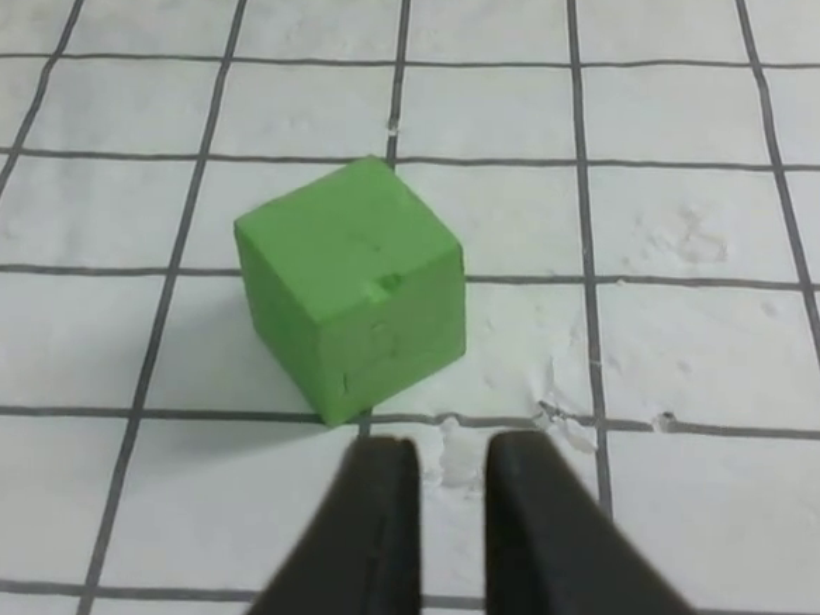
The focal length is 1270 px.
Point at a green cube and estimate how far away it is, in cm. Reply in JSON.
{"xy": [353, 284], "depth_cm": 23.9}
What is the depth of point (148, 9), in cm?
36.8
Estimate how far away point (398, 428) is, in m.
0.259
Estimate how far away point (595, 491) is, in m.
0.247
